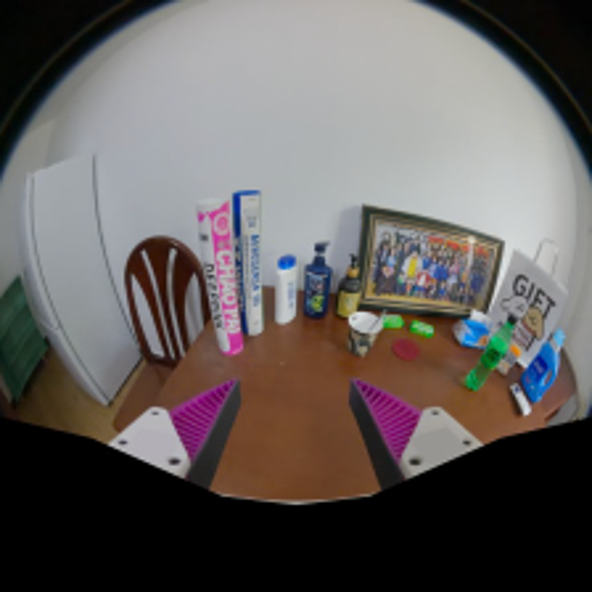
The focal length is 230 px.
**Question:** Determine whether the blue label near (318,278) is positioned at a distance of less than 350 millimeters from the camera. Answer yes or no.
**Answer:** No

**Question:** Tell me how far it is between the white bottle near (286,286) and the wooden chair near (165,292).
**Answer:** About 526 millimeters

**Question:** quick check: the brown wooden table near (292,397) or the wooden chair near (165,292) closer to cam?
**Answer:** The brown wooden table

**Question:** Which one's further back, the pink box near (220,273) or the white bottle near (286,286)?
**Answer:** The white bottle

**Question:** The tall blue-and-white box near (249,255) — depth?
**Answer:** About 536 millimeters

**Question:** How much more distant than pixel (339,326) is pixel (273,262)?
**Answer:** About 146 millimeters

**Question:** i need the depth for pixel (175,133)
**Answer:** About 629 millimeters

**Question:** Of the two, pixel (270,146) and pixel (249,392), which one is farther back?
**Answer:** Pixel (270,146)

